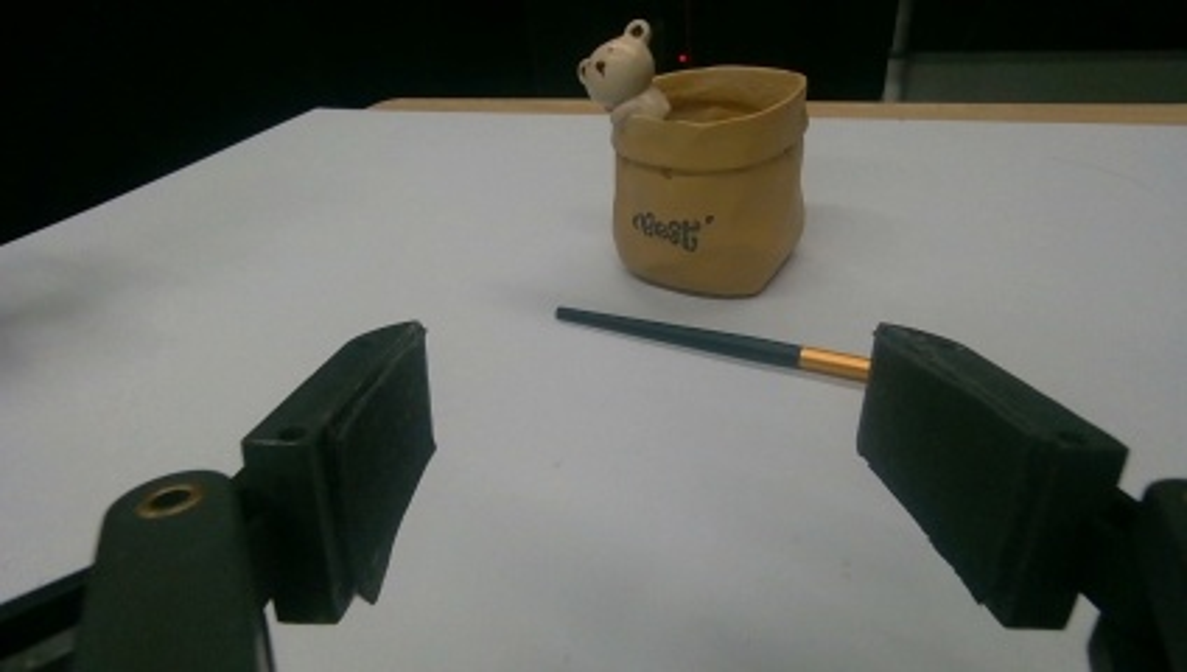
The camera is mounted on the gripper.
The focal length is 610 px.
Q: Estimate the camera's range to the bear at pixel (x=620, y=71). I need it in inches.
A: 8.9
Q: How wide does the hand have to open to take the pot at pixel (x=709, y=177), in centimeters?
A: 7.3
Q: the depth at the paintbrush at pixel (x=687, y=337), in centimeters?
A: 23.6
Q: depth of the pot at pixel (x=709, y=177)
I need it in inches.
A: 8.9
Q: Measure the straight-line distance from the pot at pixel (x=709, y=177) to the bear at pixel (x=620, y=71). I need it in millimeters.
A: 52
